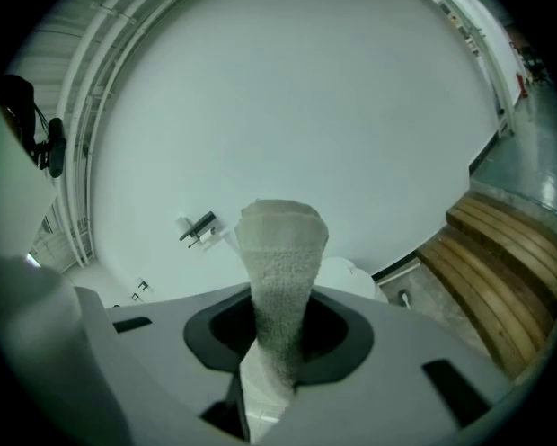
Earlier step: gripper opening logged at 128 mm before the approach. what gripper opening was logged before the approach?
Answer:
128 mm
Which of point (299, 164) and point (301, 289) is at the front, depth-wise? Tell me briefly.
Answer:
Out of point (299, 164) and point (301, 289), closest to the camera is point (301, 289).
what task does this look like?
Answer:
handling a fuzzy whitish cloth
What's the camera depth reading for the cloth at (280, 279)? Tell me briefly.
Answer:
The cloth at (280, 279) has a depth from the camera of 7.1 cm.
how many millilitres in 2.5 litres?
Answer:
2500 mL
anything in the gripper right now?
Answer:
Yes, a whitish, fuzzy piece of fabric is between the black fingers.
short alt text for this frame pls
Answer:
Fisheye wrist view of gripper with pale fabric
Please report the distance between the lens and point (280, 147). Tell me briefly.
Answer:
Point (280, 147) is at a depth of 57.5 cm.
